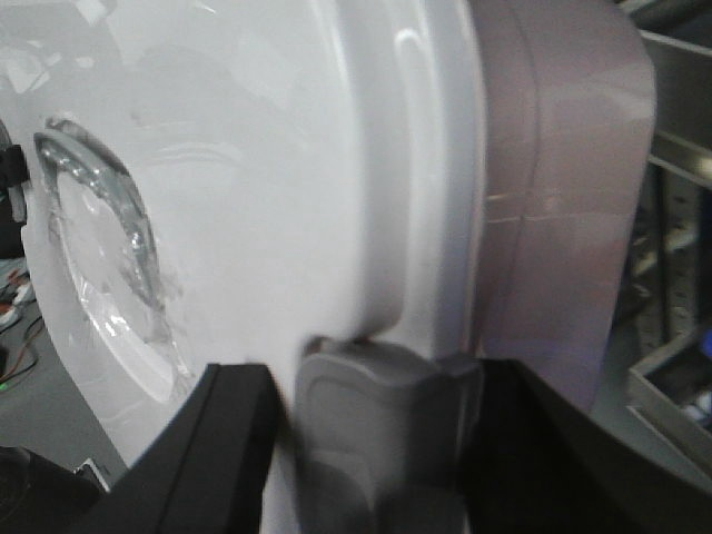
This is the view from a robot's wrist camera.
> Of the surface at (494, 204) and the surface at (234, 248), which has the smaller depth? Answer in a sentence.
The surface at (494, 204) is nearer the lens.
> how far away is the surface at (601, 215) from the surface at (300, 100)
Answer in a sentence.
That's roughly 0.061 m.
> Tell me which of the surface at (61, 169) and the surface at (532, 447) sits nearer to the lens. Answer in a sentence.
The surface at (532, 447) is in front.
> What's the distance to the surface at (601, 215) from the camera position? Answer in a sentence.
That's 0.106 m.
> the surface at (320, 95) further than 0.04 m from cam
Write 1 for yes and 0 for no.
1
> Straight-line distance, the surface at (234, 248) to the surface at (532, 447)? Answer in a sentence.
I get 0.071 m.
